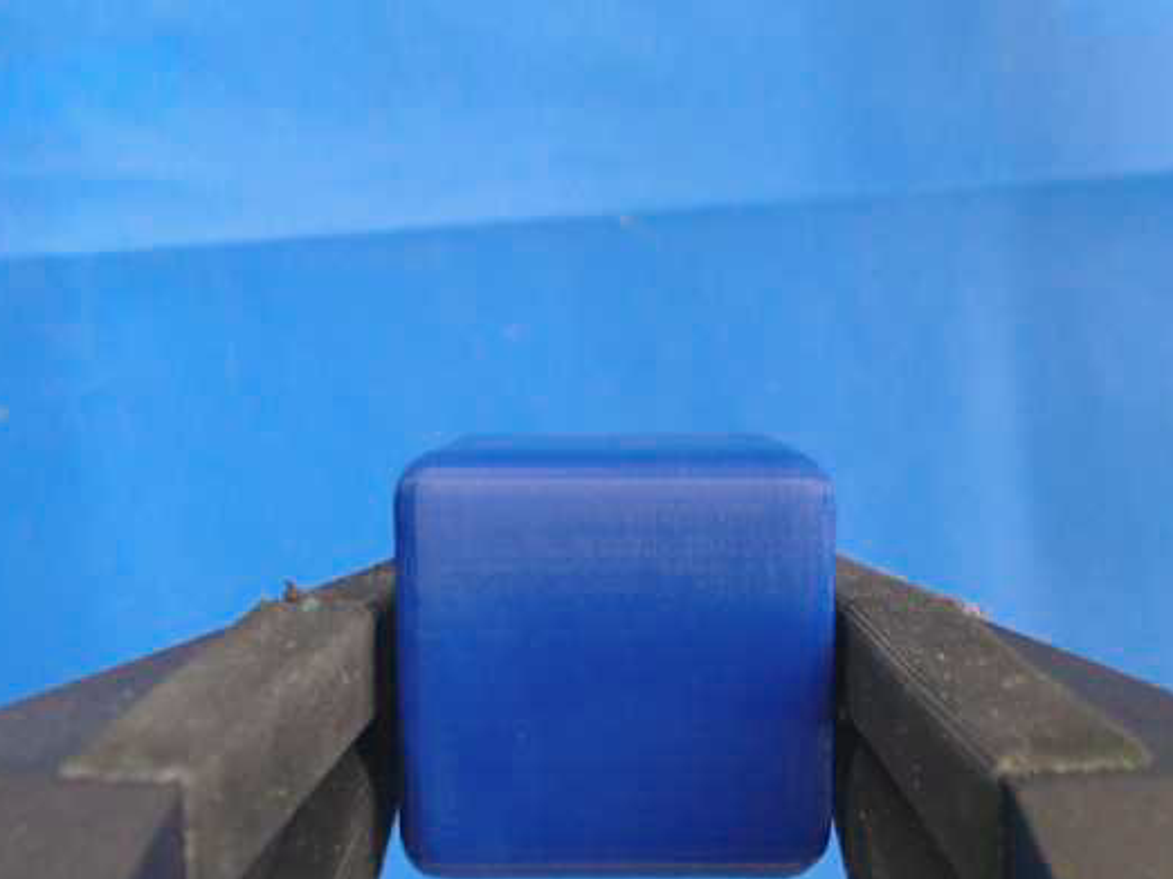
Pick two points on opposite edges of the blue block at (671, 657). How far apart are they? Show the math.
True size ≈ 4.0 cm
Opposite edges: (396, 657), (834, 657)
Size in the image = 834 - 396 = 438 px
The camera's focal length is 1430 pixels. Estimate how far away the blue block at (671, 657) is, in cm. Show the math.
Distance from the camera = focal length × true size / size in the image = 1430 × 4.0 / 438 = 13.1 cm
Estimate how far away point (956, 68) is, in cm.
35.8
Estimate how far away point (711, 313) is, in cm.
36.6
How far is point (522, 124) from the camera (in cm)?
36.2
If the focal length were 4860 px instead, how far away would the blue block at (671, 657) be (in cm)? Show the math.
Distance from the camera = focal length × true size / size in the image = 4860 × 4.0 / 438 = 44.4 cm
